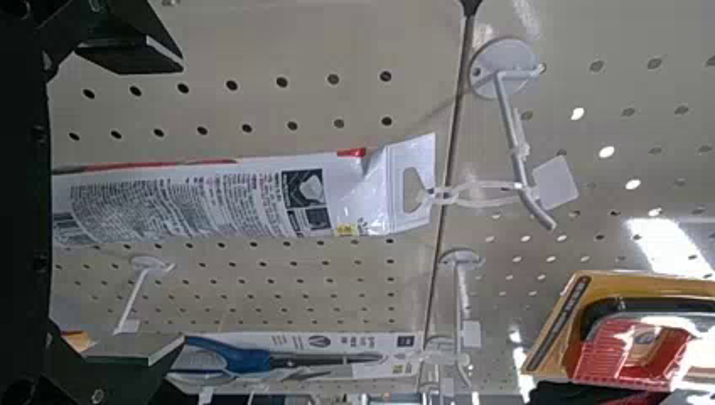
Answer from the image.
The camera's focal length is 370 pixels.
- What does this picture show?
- It shows a store pegboard display with white hooks, a white printed package hanging by a plastic loop, a blue-handled tool on a card, and a red and black item in yellow packaging.
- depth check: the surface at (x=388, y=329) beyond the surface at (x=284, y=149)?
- Yes.
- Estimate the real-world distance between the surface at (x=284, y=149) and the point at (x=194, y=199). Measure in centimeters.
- Approximately 11.2 centimeters.
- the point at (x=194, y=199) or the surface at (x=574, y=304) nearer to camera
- The point at (x=194, y=199).
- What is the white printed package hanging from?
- It hangs by a plastic loop from a white hook on the pegboard.
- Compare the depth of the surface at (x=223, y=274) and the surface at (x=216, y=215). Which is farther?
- The surface at (x=223, y=274).
